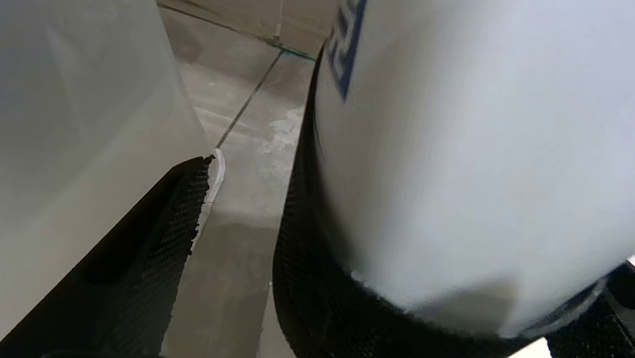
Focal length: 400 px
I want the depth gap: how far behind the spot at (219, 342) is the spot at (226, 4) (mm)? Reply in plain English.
It's 174 millimeters deeper.
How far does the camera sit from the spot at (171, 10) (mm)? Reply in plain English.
Maybe 417 millimeters.
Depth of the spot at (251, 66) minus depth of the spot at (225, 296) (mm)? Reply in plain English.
The gap is 152 millimeters.
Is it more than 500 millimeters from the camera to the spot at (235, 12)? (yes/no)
No.
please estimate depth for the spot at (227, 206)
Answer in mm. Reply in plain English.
That's 281 millimeters.
